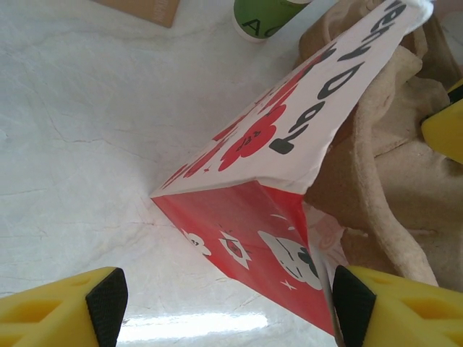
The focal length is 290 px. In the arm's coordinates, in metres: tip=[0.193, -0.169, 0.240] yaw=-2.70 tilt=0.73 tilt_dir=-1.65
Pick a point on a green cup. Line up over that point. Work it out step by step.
Green cup: at (264, 13)
Where the gripper would land: (140, 241)
Gap right in the picture ≈ 0.114 m
Gap up in the picture ≈ 0.248 m
Picture right, in the arm's axes = (cos(yaw), sin(yaw)) = (cos(-2.70), sin(-2.70)) = (-0.904, -0.427)
Picture up, in the arm's axes = (-sin(yaw), cos(yaw)) = (0.427, -0.904)
Move = gap right × picture right + gap up × picture up = 0.114 × (-0.904, -0.427) + 0.248 × (0.427, -0.904) = (0.003, -0.273) m
Goal = tip + move = (0.193, -0.169) + (0.003, -0.273) = (0.196, -0.442) m
Distance to move = √(0.003² + (-0.273)²) = 0.273 m
Lined up to begin with (within 0.02 m)? 0.273 ≥ 0.02, so no
